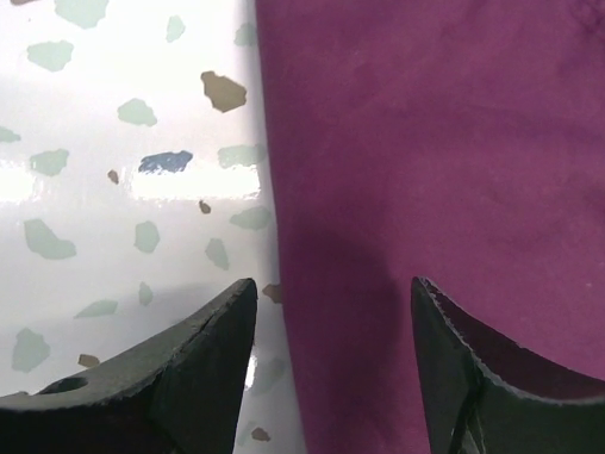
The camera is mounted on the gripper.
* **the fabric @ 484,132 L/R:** right
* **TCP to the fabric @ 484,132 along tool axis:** 9 cm
